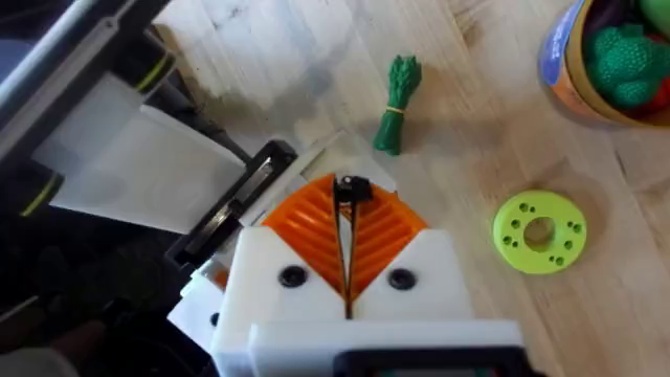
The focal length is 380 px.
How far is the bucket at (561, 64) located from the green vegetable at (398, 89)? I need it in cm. Just about 15 cm.
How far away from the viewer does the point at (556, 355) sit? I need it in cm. Somewhere near 44 cm.
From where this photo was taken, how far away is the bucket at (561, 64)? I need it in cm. It's 34 cm away.
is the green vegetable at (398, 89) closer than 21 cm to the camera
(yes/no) No
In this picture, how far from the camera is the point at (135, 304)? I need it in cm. That's 131 cm.
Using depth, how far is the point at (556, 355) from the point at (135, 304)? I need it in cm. My estimate is 130 cm.
